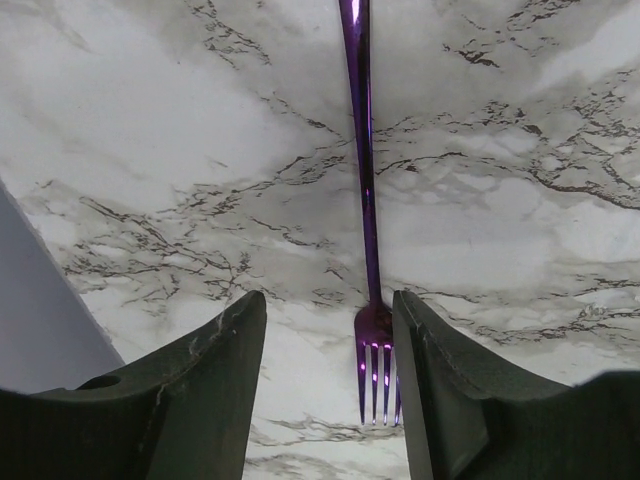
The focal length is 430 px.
<question>Please find the distance between the purple fork near (373, 320) and the gripper's fingertips.</question>
<answer>48 mm</answer>
